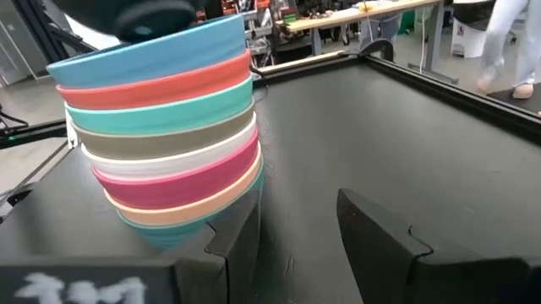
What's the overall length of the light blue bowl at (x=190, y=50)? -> About 12.2 cm
